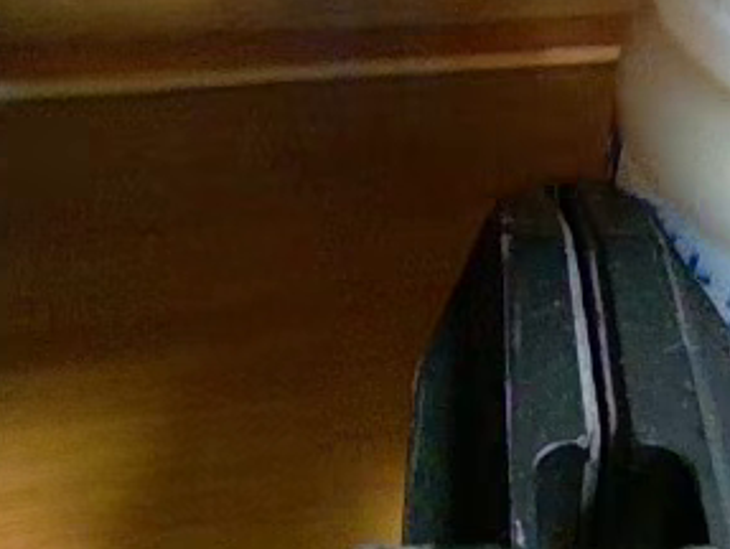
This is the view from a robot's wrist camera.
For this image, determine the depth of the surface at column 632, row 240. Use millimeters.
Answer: 83
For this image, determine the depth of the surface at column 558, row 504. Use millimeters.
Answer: 70
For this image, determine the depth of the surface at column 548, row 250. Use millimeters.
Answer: 84
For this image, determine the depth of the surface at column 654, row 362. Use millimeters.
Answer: 73
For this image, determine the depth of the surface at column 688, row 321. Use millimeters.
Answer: 77
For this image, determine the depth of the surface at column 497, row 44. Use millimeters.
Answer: 235
